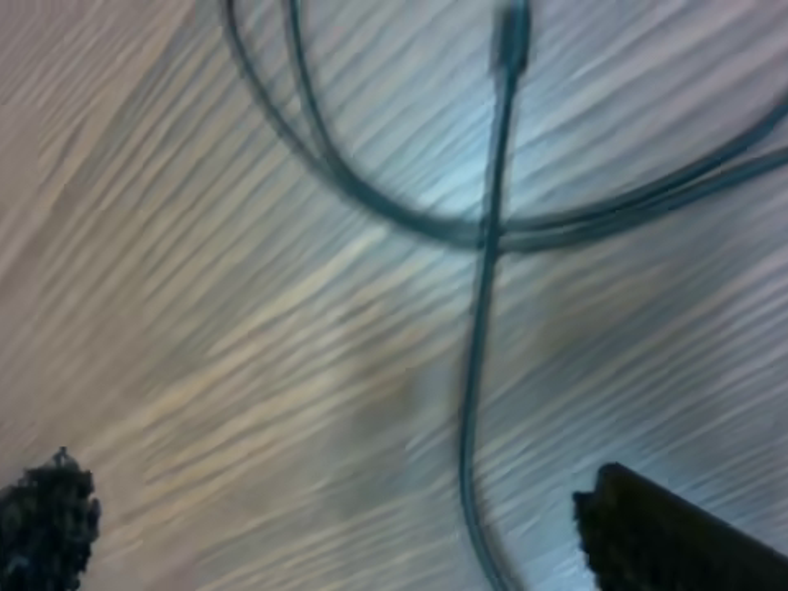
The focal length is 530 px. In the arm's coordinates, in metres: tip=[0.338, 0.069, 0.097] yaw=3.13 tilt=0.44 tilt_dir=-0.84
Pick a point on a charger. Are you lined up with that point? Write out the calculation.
Charger: pixel (481, 345)
Spot straight below the gripper: (439, 357)
Error right in the picture: about 0.016 m
Error up in the picture: about 0.006 m
Picture right, in the arm's axes = (cos(yaw), sin(yaw)) = (cos(3.13), sin(3.13)) = (-1.000, 0.012)
Picture up, in the arm's axes = (-sin(yaw), cos(yaw)) = (-0.012, -1.000)
Move = error right * picture right + error up * picture up = 0.016 * (-1.000, 0.012) + 0.006 * (-0.012, -1.000) = (-0.016, -0.006) m
New position = tip + move = (0.338, 0.069) + (-0.016, -0.006) = (0.322, 0.063) m
Length of the move = sqrt((-0.016)^2 + (-0.006)^2) = 0.017 m
Lined up (within 0.02 m)? 0.017 < 0.02, so yes
